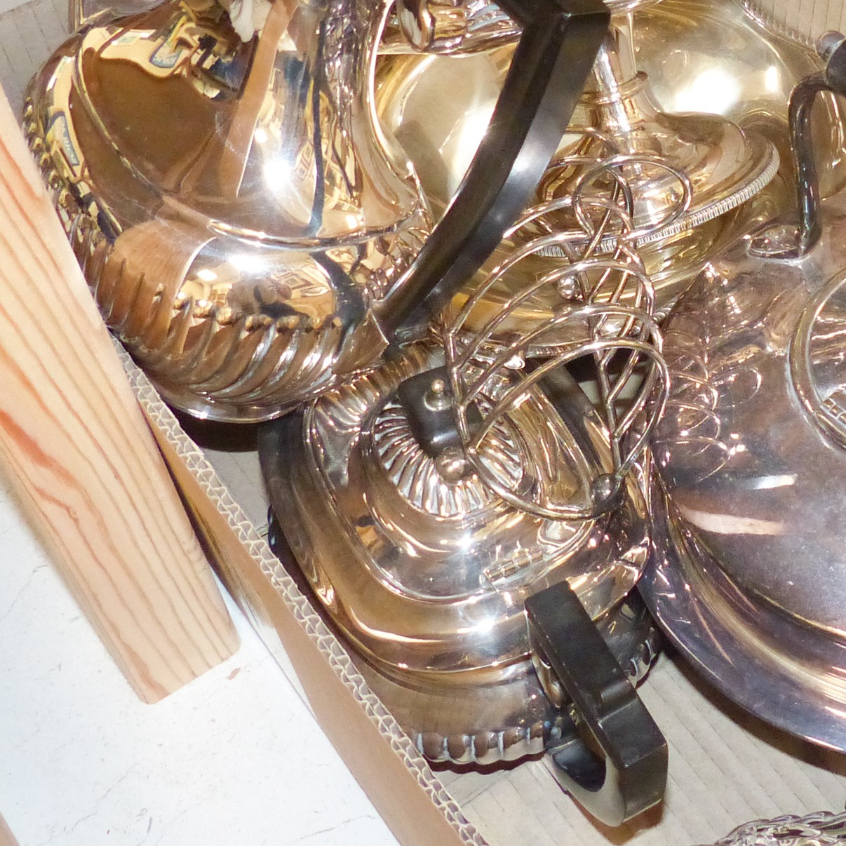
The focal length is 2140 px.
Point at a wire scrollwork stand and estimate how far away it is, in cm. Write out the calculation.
Position in the image: (570, 335)
Opposite edges: (539, 516), (588, 157)
Span in pixels = sqrt((588 - 539)**2 + (516 - 157)**2) = 362 px
True span ~ 12.2 cm
Depth = focal length * true span / span in pixels = 2140 * 12.2 / 362 = 72.1 cm
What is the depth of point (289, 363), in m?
0.650
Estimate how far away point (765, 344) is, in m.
0.679
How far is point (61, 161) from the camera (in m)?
0.653
